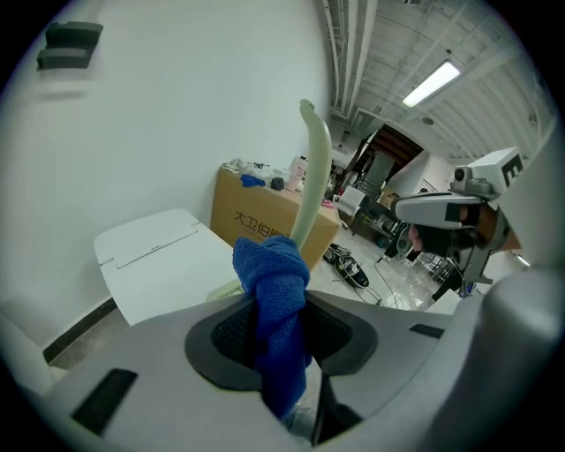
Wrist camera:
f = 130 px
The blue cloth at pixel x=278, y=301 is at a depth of 7.3 centimetres.
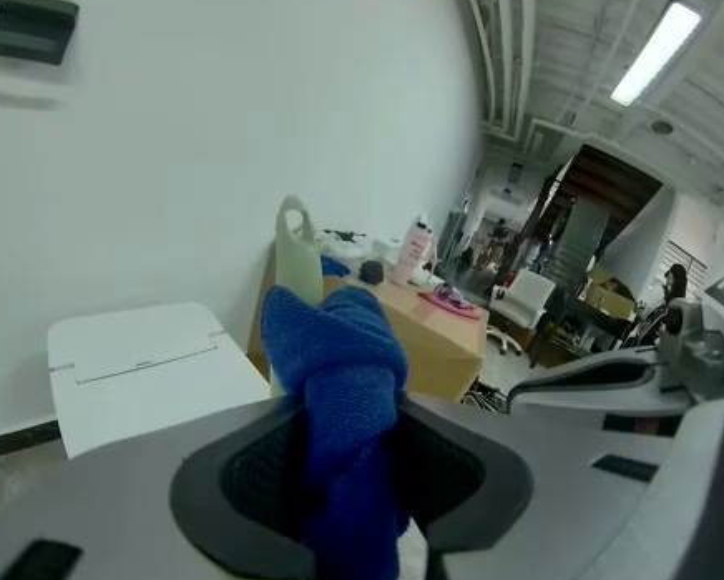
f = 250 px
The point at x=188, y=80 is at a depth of 38.4 centimetres.
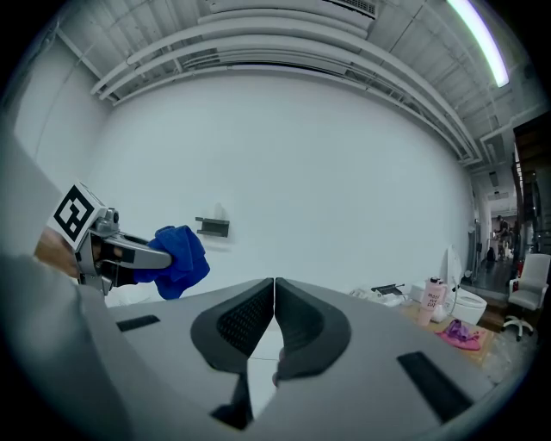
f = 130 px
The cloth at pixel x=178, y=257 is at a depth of 17.8 centimetres.
